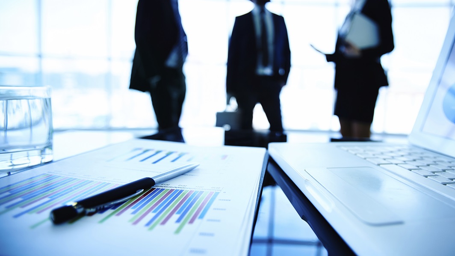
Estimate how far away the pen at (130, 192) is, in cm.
22.1
